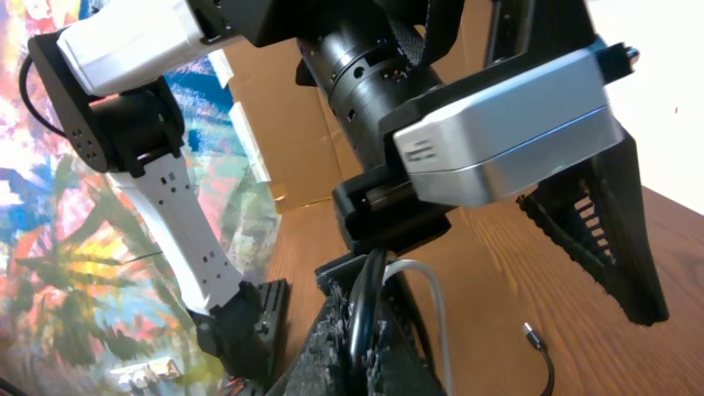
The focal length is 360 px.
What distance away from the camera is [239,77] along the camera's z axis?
0.899m

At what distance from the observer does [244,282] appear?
1.569 feet

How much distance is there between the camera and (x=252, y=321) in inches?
19.08

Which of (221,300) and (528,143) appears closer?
(528,143)

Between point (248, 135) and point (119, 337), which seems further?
point (119, 337)

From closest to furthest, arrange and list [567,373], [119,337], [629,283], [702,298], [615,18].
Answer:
1. [629,283]
2. [567,373]
3. [702,298]
4. [615,18]
5. [119,337]

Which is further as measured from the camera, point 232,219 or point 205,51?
point 232,219

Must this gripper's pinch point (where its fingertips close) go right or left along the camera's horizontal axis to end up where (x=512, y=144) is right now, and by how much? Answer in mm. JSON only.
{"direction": "right", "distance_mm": 35}

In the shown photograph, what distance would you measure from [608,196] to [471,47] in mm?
853

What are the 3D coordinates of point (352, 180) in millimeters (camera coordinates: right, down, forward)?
(2, -6, 142)

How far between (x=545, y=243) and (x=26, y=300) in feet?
4.992

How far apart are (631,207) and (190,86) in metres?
0.980

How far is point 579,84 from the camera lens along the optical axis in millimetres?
77

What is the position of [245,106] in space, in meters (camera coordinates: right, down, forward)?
(-0.269, -0.236, 0.933)

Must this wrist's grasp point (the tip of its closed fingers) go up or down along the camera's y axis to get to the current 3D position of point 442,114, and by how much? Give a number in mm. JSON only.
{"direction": "up", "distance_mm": 54}

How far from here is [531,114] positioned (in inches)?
3.01

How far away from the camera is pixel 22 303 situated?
3.807ft

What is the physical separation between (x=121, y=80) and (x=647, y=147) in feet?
2.846

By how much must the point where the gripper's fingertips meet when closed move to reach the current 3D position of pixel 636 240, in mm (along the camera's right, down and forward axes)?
(114, -17, 45)

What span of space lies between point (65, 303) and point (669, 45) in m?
1.707

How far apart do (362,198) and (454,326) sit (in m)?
0.459

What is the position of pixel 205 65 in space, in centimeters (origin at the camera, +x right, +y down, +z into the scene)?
(-36.3, -33.1, 89.8)

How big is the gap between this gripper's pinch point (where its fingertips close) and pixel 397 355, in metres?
0.034

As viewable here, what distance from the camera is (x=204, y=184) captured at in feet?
3.396

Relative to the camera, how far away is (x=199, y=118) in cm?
95.3

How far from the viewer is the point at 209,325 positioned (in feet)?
1.434

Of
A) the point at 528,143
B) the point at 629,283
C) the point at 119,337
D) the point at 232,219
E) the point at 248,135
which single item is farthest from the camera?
the point at 119,337
